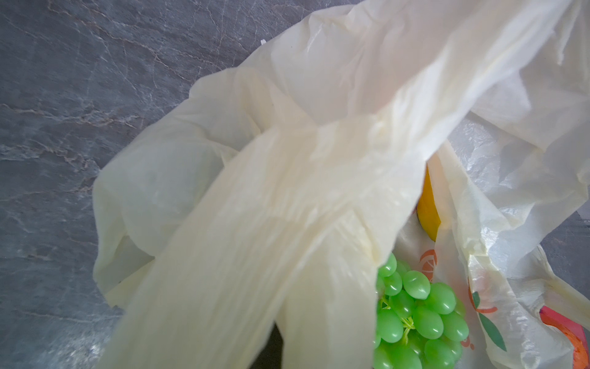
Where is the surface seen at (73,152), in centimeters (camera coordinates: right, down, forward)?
(-12.5, -1.3, 11.6)

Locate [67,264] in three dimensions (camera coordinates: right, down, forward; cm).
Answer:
(-11.8, 4.2, 10.8)

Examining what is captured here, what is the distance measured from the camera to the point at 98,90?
12.6cm

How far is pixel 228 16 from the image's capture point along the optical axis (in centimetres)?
17.5

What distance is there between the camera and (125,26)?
139 millimetres

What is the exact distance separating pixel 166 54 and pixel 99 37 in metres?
0.036

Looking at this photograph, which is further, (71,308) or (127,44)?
(127,44)

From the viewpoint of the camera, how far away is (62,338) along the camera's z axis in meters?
0.102

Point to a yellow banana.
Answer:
[429, 205]

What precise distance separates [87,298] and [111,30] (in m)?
0.152

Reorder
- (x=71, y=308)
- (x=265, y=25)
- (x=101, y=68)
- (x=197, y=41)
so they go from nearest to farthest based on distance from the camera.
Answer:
(x=71, y=308) → (x=101, y=68) → (x=197, y=41) → (x=265, y=25)

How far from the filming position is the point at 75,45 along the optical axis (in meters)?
0.125

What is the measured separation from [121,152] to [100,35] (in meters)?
0.074

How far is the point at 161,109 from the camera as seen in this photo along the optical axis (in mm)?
141

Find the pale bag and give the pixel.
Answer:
[318,96]

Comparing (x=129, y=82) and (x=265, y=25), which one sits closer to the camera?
(x=129, y=82)

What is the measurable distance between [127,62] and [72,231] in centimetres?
10.1

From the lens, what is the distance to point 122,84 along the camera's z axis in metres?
0.133

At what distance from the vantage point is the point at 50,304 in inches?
4.04
